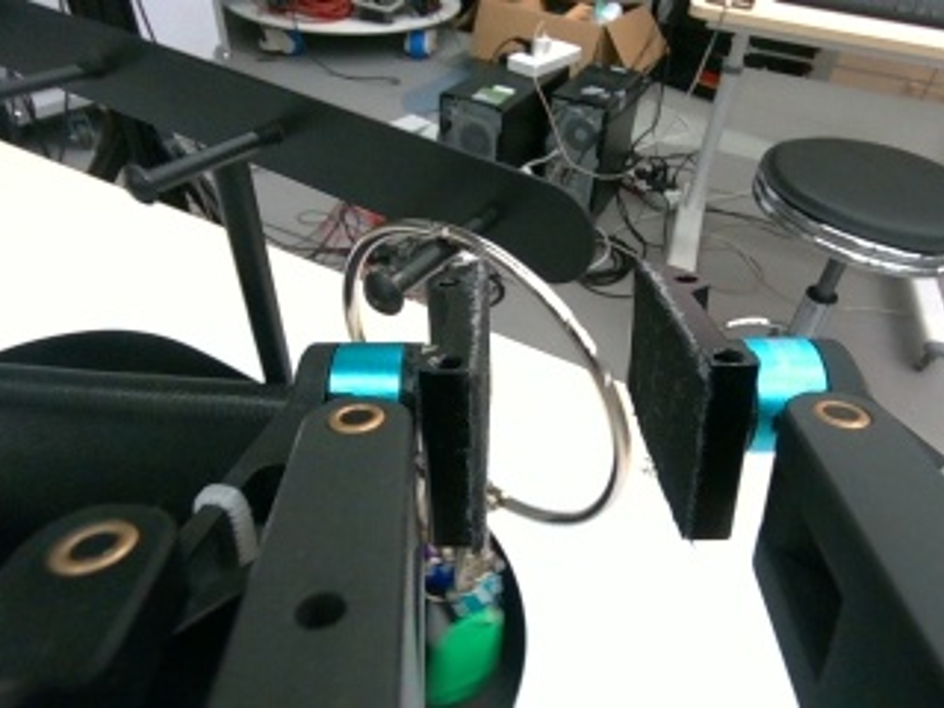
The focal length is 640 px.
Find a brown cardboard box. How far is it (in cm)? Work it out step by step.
Position in the image: (626, 42)
Edges: (473, 30), (664, 41)
Span in pixels = sqrt((664 - 473)^2 + (41 - 30)^2) = 191 px
Actual span ≈ 72.5 cm
Depth = focal length * actual span / span in pixels = 640 * 72.5 / 191 = 242.9 cm
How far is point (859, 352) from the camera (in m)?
1.462
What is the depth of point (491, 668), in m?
0.223
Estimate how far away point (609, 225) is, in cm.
177.9
